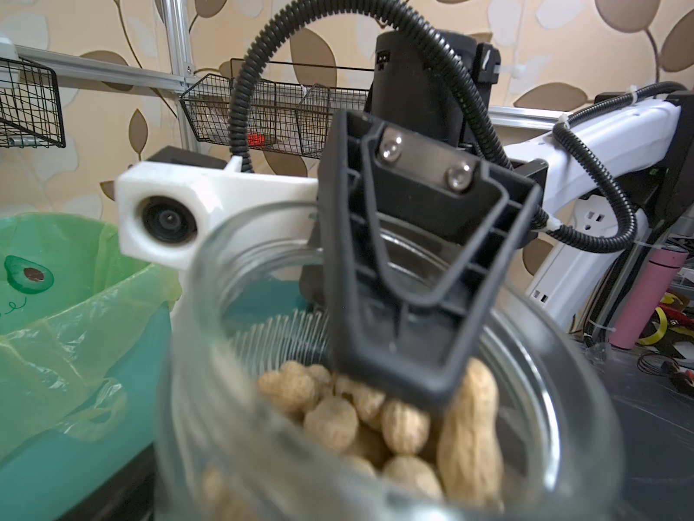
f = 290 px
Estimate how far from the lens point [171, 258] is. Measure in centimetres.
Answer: ~11.3 cm.
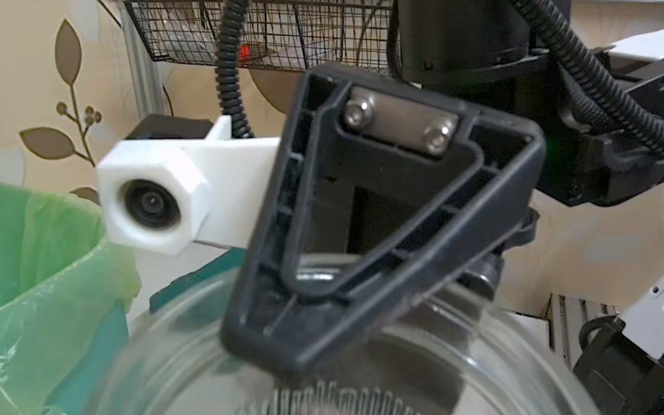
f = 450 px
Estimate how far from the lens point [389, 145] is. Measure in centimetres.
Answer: ~11.6 cm.
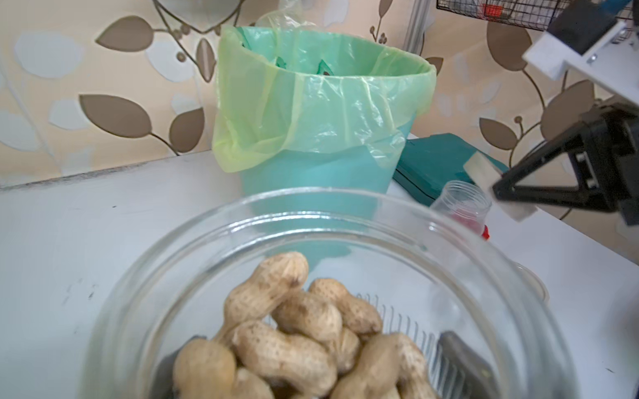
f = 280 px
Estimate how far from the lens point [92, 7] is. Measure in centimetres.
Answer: ~42.2 cm.
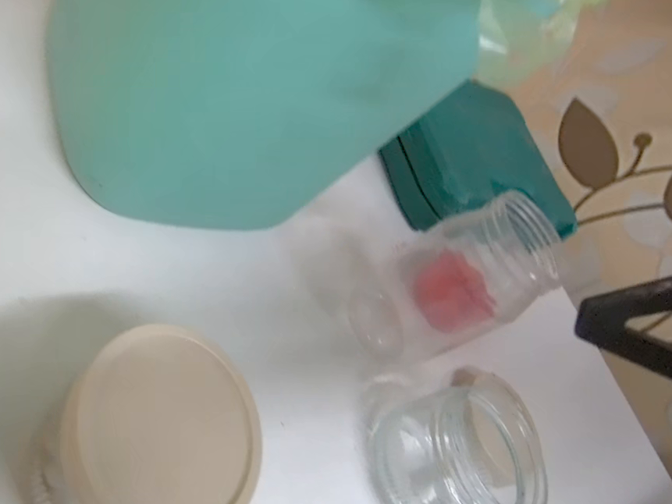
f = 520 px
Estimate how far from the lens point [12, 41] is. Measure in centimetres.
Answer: ~30.0 cm.
